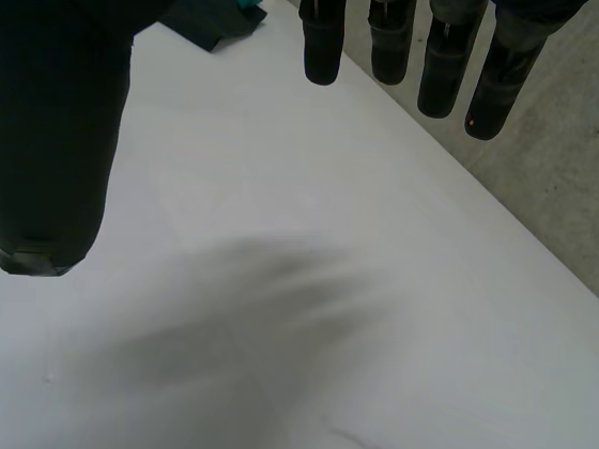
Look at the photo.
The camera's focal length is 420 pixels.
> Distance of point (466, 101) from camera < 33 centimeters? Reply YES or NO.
NO.
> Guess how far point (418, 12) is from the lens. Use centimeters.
About 70.2 centimeters from the camera.
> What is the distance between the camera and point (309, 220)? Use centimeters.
30.6 centimeters, roughly.
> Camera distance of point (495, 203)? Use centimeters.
I'd say 61.0 centimeters.
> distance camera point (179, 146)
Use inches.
About 11.4 inches.
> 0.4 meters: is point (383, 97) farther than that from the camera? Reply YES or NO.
YES.
